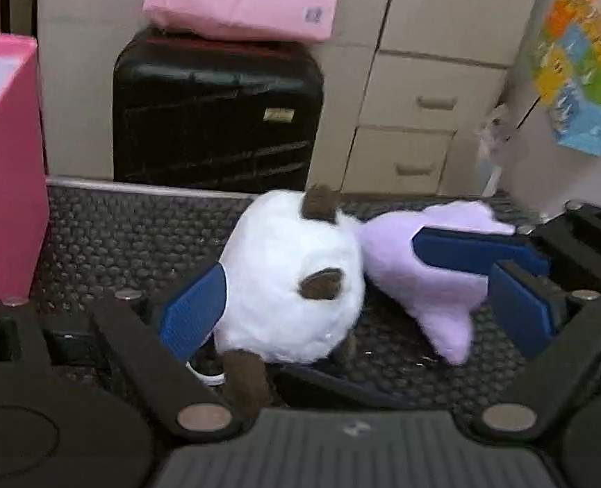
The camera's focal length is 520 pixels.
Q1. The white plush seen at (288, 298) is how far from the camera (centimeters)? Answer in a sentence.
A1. Relative to the camera, the white plush seen at (288, 298) sits at a depth of 21.4 centimeters.

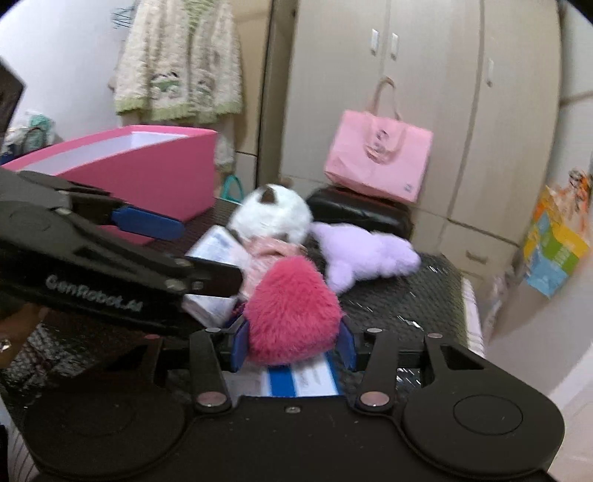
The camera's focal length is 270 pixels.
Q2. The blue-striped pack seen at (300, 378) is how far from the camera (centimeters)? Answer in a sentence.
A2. Relative to the camera, the blue-striped pack seen at (300, 378) sits at a depth of 14.9 centimeters.

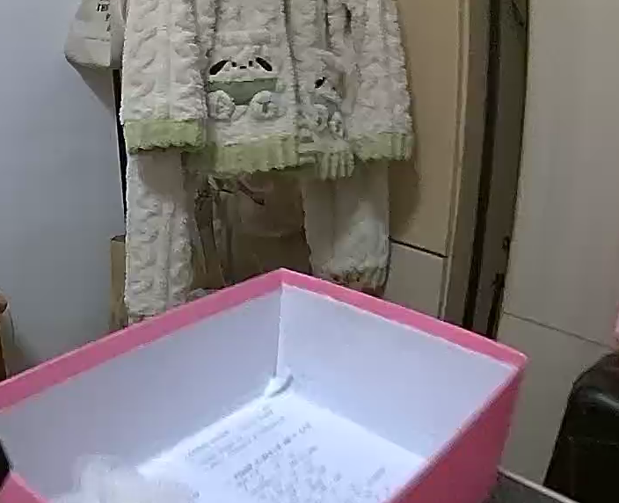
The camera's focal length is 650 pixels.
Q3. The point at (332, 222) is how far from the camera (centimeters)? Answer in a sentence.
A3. Relative to the camera, the point at (332, 222) sits at a depth of 138.3 centimeters.

